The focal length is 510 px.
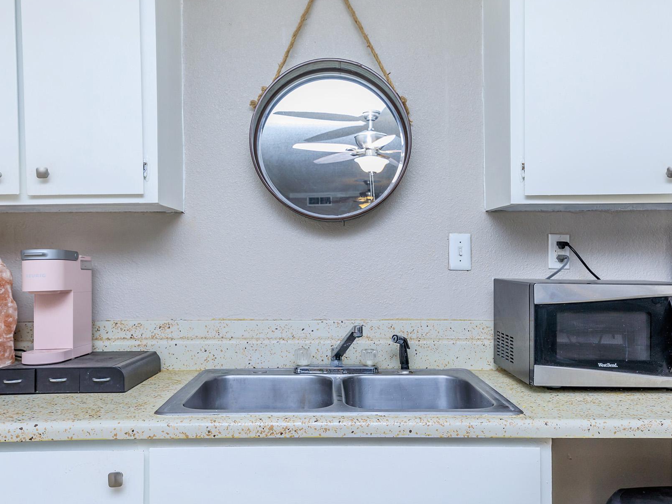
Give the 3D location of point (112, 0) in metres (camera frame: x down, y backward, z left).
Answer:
(-0.70, -1.41, 0.62)

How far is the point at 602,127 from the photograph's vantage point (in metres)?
1.45

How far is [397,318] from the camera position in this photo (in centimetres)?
174

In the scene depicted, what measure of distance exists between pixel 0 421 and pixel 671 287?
5.51 ft

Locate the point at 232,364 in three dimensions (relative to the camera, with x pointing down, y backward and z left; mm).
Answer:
(372, -1689, 346)

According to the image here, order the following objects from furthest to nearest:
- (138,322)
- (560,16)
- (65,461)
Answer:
(138,322) > (560,16) > (65,461)

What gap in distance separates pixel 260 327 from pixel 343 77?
882mm

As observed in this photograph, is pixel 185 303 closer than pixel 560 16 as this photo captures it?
No

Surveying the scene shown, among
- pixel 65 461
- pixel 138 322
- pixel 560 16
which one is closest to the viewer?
pixel 65 461

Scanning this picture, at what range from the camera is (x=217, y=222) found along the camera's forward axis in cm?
173

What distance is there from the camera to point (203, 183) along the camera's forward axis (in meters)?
1.73

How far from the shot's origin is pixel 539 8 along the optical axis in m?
1.45

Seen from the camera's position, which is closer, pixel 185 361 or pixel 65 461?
pixel 65 461

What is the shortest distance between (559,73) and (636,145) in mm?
292

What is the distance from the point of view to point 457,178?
1.75 metres

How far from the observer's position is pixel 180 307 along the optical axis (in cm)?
173

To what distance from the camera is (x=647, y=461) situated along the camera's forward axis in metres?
1.75

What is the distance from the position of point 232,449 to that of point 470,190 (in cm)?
113

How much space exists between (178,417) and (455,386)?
0.84 meters

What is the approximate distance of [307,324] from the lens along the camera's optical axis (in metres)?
1.72

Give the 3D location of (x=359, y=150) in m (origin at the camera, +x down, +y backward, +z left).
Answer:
(-0.33, -1.69, -0.07)

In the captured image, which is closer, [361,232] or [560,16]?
[560,16]

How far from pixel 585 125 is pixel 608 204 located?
0.87 feet
